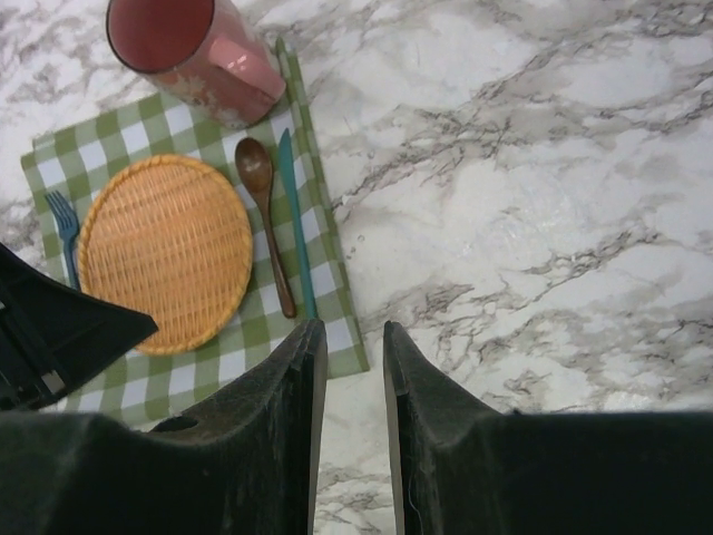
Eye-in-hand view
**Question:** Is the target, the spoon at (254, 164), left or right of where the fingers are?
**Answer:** Going by the photo, left.

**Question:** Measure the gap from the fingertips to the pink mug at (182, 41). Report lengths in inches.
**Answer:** The gap is 11 inches.

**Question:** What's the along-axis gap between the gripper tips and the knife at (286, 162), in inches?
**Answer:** That'd be 10 inches.

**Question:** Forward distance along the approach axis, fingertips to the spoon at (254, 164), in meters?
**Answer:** About 0.26 meters along the axis.

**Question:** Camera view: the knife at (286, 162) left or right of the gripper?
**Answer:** Going by the photo, left.

